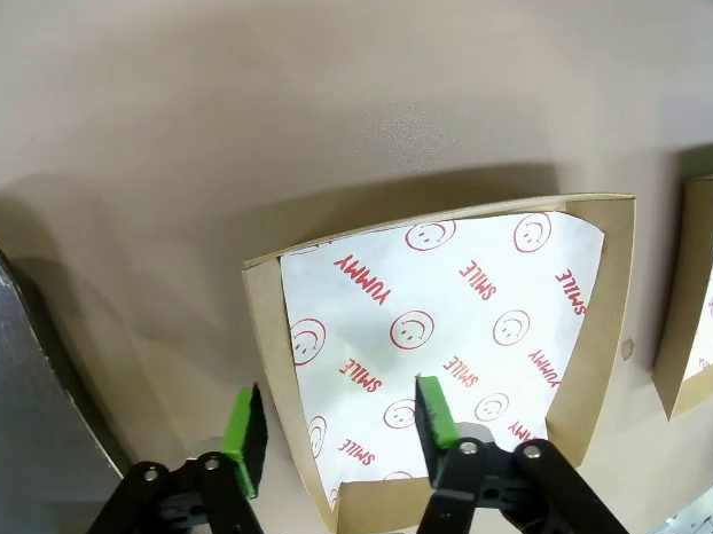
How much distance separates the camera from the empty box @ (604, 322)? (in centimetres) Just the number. 14.9
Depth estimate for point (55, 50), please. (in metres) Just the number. 0.102
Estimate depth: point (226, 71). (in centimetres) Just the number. 11.7
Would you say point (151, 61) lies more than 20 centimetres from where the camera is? No
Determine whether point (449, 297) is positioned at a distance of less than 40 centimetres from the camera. Yes
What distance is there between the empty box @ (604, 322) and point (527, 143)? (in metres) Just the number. 0.079
